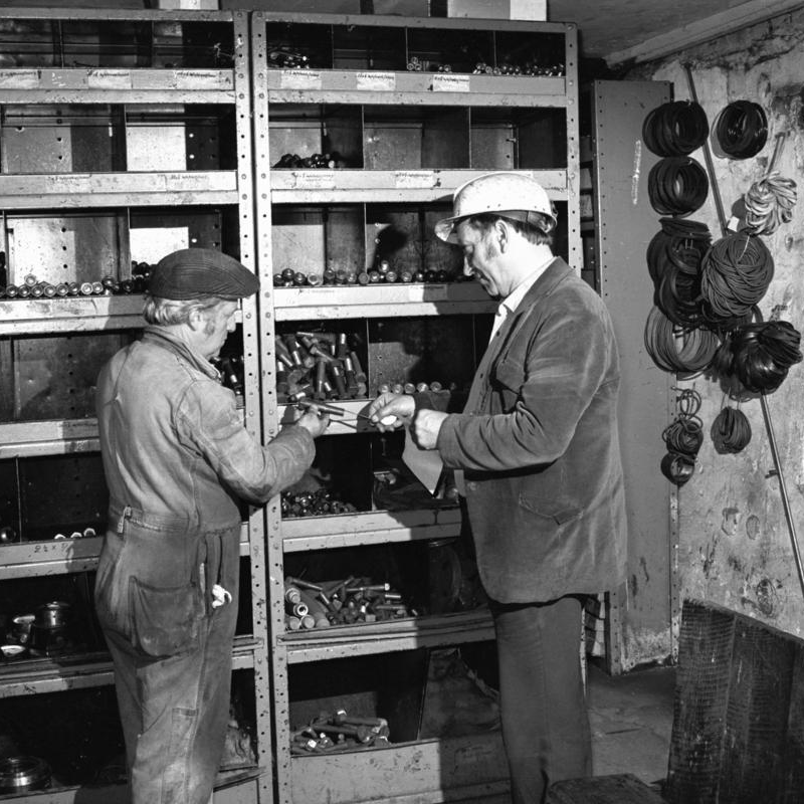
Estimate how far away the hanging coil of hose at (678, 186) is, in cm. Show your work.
Edges: (647, 186), (709, 186)
Actual span ~ 28.6 cm
Span in the image = 709 - 647 = 62 px
Focal length ~ 1000 px
Distance = focal length * actual span / span in the image = 1000 * 28.6 / 62 = 461.3 cm
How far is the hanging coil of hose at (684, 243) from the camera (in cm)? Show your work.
Edges: (647, 247), (709, 247)
Actual span ~ 28.5 cm
Span in the image = 709 - 647 = 62 px
Distance = focal length * actual span / span in the image = 1000 * 28.5 / 62 = 459.7 cm
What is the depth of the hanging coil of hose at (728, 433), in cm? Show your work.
Edges: (731, 405), (731, 454)
Actual span ~ 22.1 cm
Span in the image = 454 - 405 = 49 px
Distance = focal length * actual span / span in the image = 1000 * 22.1 / 49 = 451.0 cm
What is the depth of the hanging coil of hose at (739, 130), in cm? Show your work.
Edges: (739, 99), (739, 160)
Actual span ~ 26.5 cm
Span in the image = 160 - 99 = 61 px
Distance = focal length * actual span / span in the image = 1000 * 26.5 / 61 = 434.4 cm
